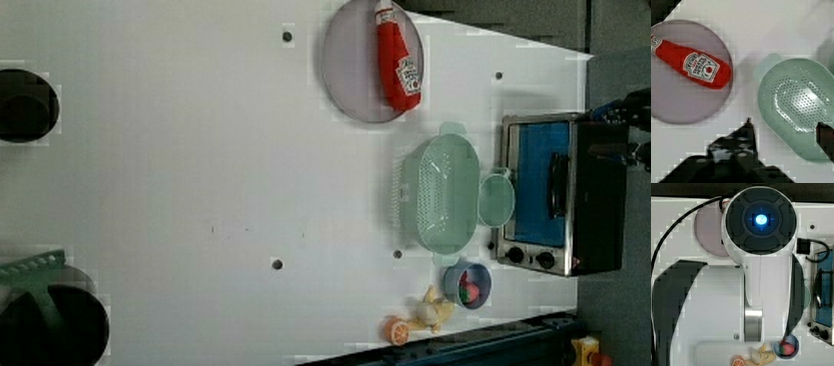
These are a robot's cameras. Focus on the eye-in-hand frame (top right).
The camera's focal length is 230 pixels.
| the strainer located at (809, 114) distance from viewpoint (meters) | 0.562 |
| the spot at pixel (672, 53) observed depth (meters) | 0.530 |
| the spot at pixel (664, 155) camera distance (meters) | 0.583 |
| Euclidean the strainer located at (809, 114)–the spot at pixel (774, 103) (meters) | 0.086 |
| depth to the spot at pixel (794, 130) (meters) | 0.560 |
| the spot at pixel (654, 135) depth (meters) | 0.581 |
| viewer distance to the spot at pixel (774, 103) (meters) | 0.559 |
